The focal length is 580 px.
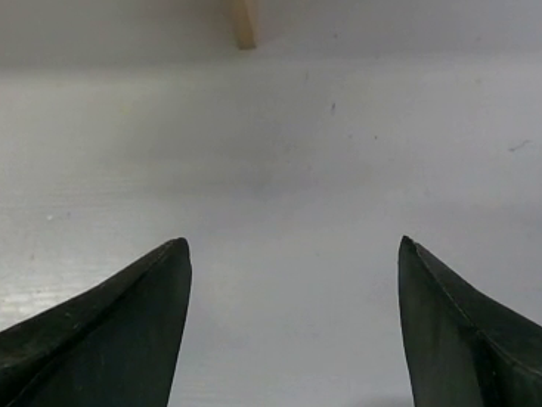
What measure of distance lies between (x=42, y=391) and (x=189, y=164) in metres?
0.400

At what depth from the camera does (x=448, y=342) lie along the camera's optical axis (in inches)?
3.54

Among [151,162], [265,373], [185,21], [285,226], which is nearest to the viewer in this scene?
[265,373]

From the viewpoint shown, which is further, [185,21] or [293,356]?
[185,21]

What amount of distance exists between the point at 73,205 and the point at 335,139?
215 millimetres

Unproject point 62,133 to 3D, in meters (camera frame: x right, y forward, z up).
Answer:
(-0.172, 0.491, 0.058)

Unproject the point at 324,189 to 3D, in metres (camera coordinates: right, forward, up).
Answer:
(0.042, 0.449, 0.011)

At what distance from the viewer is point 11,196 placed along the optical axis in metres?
0.479

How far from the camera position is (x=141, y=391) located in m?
0.112

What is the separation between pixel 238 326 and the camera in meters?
0.425

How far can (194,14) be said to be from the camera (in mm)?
513

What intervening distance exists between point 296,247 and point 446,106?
0.546 feet

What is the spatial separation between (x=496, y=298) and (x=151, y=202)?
0.270m

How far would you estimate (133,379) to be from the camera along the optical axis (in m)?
0.108

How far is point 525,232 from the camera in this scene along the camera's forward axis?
1.379ft

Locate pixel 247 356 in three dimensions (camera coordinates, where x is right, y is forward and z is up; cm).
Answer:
(-1.6, 41.8, -10.8)

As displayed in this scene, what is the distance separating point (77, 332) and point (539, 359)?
66 millimetres

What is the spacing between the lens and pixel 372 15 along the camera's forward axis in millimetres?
492

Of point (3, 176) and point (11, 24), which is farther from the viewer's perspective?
point (11, 24)

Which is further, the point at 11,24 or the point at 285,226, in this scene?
the point at 11,24

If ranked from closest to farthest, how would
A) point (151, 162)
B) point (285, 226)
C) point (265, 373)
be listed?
point (265, 373)
point (285, 226)
point (151, 162)

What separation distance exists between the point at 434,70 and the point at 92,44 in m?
0.297

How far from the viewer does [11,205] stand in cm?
47.6
